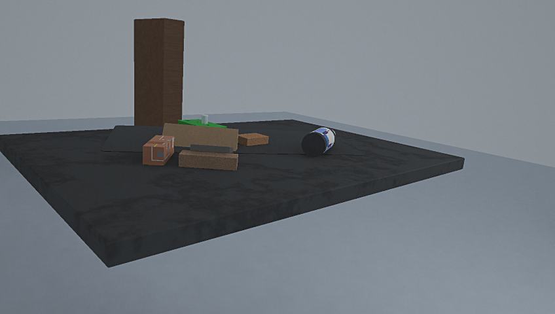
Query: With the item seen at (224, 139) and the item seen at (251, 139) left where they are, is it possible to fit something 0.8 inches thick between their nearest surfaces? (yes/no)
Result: Yes
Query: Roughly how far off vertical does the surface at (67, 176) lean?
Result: 90°
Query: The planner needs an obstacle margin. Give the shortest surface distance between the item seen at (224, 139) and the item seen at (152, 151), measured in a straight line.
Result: 2.4 inches
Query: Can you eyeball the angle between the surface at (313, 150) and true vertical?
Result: 0°
